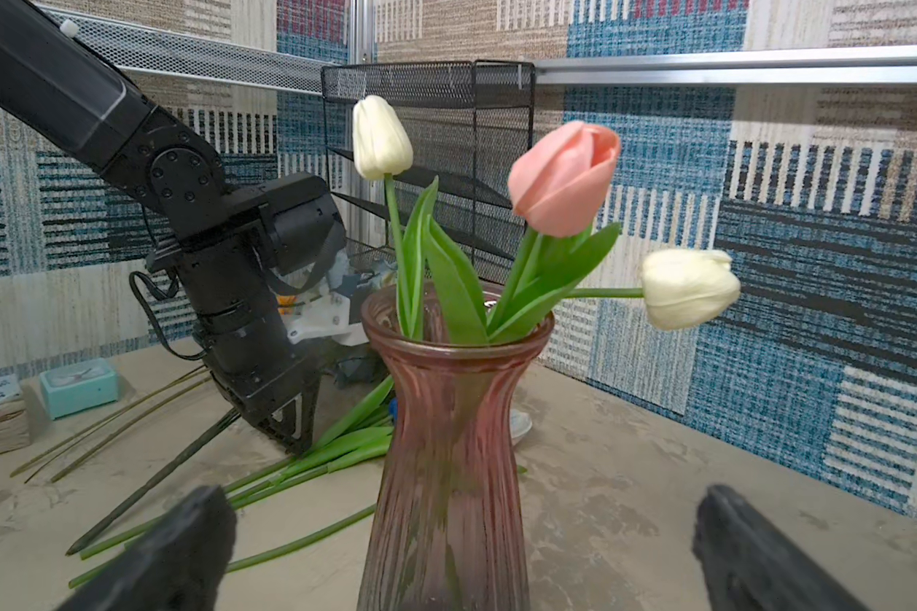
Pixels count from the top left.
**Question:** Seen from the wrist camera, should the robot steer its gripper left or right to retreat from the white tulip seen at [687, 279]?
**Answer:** left

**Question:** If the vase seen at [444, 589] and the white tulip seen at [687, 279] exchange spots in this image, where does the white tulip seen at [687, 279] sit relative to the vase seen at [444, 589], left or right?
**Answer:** left

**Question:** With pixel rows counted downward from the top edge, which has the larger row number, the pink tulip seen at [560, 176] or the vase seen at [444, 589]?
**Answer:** the vase

